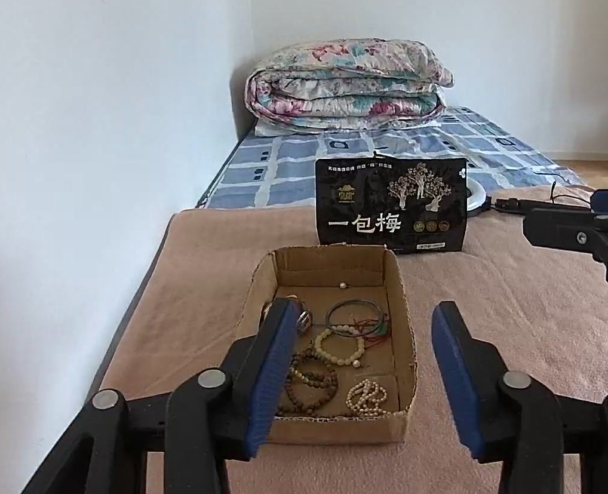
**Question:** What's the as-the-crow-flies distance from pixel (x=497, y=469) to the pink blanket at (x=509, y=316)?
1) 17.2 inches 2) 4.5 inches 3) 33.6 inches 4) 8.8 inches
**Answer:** 4

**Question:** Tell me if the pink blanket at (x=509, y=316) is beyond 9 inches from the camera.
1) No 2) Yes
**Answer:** 2

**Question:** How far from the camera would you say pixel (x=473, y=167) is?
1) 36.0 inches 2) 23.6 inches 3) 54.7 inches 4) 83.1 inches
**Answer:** 1

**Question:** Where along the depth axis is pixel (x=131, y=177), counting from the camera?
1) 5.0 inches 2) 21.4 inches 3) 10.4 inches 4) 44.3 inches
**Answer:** 2

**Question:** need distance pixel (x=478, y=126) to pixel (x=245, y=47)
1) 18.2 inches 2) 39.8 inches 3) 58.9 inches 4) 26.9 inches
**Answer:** 2

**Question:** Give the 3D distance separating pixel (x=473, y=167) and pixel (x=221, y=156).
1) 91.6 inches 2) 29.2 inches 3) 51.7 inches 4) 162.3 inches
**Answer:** 2

